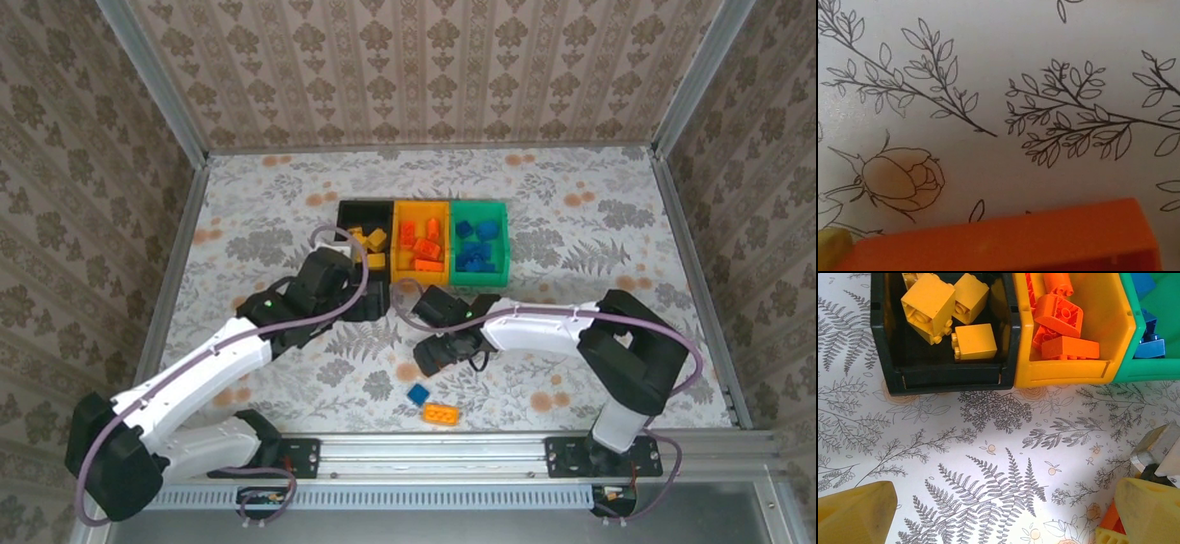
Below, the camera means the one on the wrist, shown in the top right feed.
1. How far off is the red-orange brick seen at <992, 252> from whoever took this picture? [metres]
0.082 m
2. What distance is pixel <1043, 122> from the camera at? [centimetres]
9.0 cm
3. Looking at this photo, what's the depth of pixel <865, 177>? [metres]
0.099 m
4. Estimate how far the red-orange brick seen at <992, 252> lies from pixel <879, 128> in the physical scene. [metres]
0.038 m
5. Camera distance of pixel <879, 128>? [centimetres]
9.5 cm
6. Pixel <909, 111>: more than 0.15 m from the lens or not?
no
